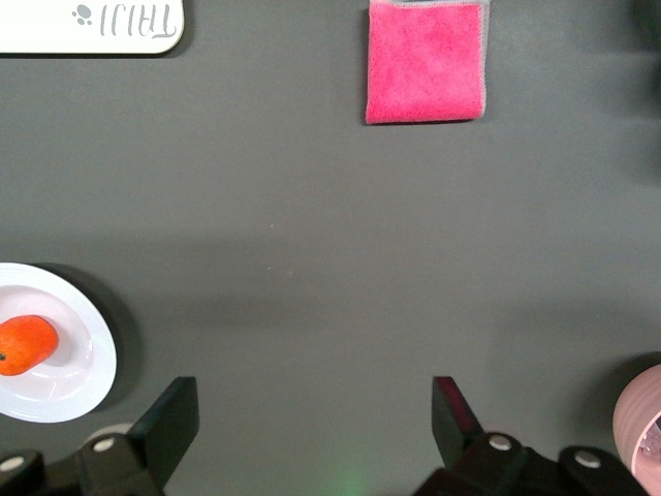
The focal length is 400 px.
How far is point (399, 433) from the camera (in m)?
0.531
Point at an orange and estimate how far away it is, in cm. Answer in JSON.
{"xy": [28, 340], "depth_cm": 46.7}
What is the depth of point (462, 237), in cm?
45.9
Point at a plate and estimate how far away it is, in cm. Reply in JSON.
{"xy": [69, 382], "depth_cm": 51.2}
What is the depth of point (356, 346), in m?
0.499
